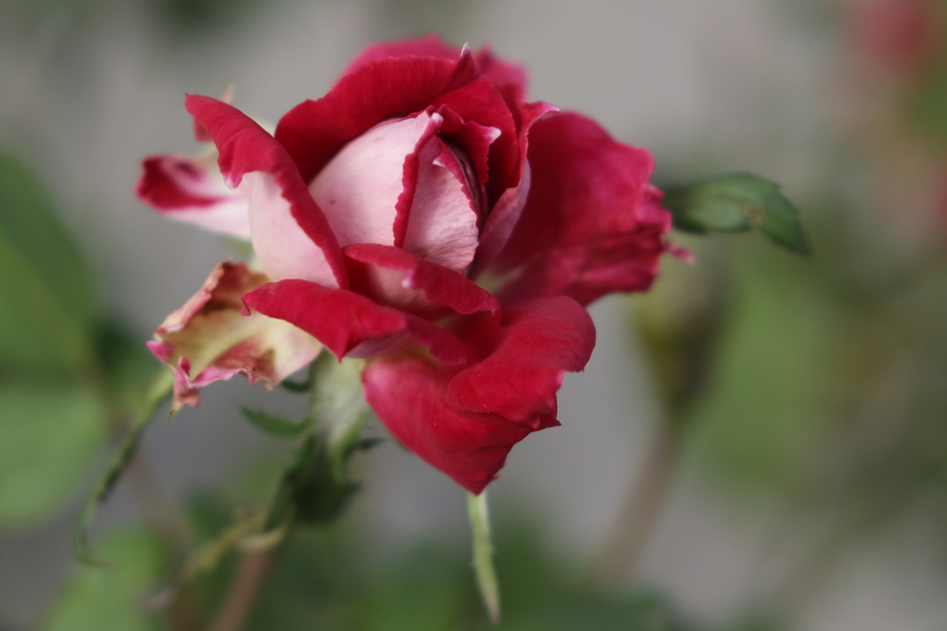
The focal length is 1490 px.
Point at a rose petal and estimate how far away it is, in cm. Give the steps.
Position in the image: (399, 98)
Opposite edges: (280, 119), (501, 94)
Size in the image = sqrt((501 - 280)^2 + (119 - 94)^2) = 222 px
Real size: about 2.8 cm
Depth = focal length * real size / size in the image = 1490 * 2.8 / 222 = 18.8 cm
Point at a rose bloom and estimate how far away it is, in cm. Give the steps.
Position in the image: (411, 247)
Opposite edges: (139, 190), (661, 253)
Size in the image = sqrt((661 - 139)^2 + (253 - 190)^2) = 526 px
Real size: about 6.7 cm
Depth = focal length * real size / size in the image = 1490 * 6.7 / 526 = 19.0 cm
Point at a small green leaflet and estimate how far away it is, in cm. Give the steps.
Position in the image: (737, 209)
Opposite edges: (666, 193), (804, 225)
Size in the image = sqrt((804 - 666)^2 + (225 - 193)^2) = 142 px
Real size: about 1.9 cm
Depth = focal length * real size / size in the image = 1490 * 1.9 / 142 = 19.9 cm
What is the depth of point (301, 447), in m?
0.188
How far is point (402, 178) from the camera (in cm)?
18.4
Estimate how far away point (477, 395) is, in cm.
17.7
